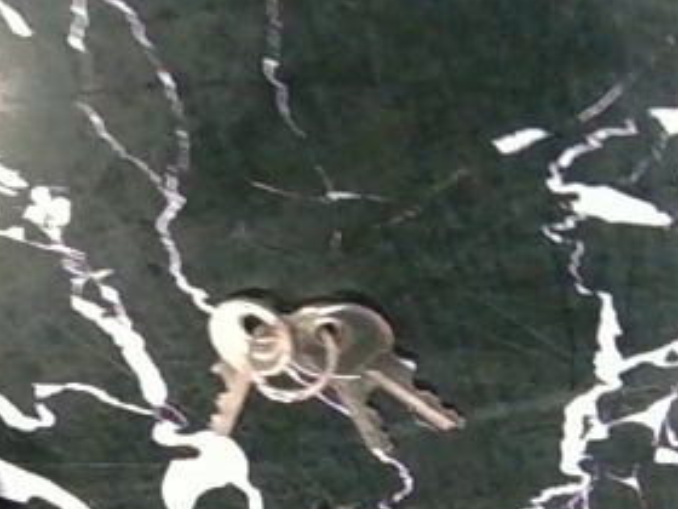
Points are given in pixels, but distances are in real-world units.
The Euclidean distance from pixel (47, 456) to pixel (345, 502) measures 6 cm.
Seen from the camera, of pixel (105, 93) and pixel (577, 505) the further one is pixel (577, 505).
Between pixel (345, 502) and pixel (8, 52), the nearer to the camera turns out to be pixel (8, 52).
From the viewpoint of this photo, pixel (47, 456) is 20 cm away.
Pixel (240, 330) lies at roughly 18 cm from the camera.
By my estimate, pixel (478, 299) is 17 cm from the camera.
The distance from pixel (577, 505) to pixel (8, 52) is 12 cm.
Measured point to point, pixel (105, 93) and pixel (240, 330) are 5 cm apart.
